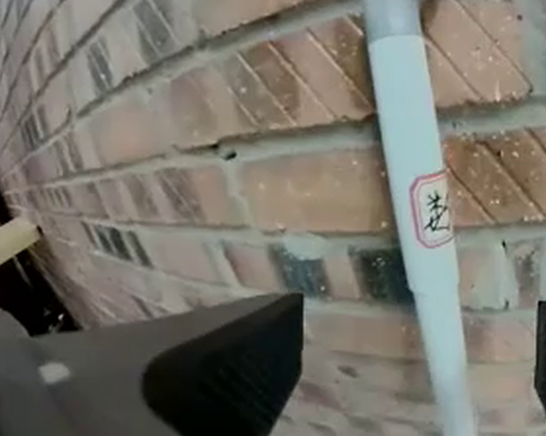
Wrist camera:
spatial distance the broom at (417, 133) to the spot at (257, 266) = 174 mm
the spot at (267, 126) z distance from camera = 166 mm
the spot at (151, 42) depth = 197 mm
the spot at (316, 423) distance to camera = 389 mm
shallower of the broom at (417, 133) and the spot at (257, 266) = The broom at (417, 133)
